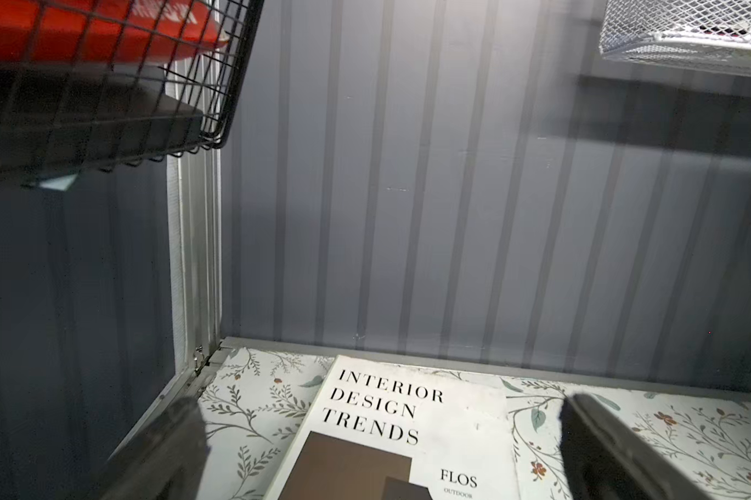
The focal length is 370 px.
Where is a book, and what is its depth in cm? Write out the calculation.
Location: (399, 450)
Opposite edges: (291, 444), (512, 444)
Span in pixels = 512 - 291 = 221 px
Real span ≈ 17.4 cm
Depth = focal length * real span / span in pixels = 370 * 17.4 / 221 = 29.1 cm
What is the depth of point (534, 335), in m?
0.483
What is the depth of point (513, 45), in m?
0.406
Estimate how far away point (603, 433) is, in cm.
7.8
